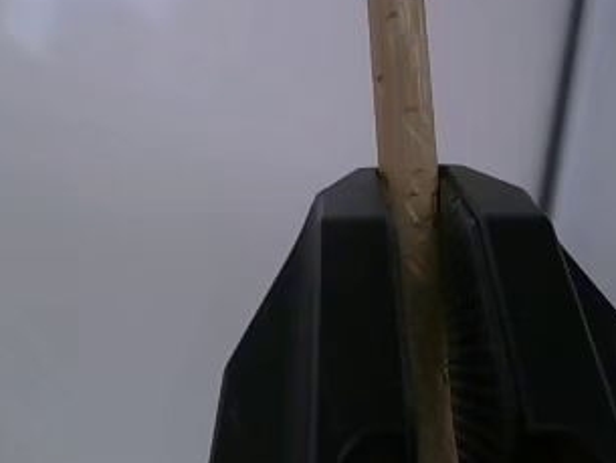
Q1. Next: depth of the point at (x=404, y=21) minus depth of the point at (x=534, y=257).
A1. 2.4 centimeters.

Q2. Estimate the camera's range to the point at (x=522, y=227).
A2. 7.6 centimeters.

Q3. Looking at this photo, what's the depth of the point at (x=293, y=257)?
A3. 7.9 centimeters.

Q4. Any idea how far the point at (x=522, y=227) is from the point at (x=404, y=21)?
A4. 3.4 centimeters.

Q5. What's the camera depth reading for the point at (x=269, y=385)?
A5. 6.8 centimeters.

Q6. I need to know: is the point at (x=348, y=298) over 10 centimeters from the camera?
A6. No.

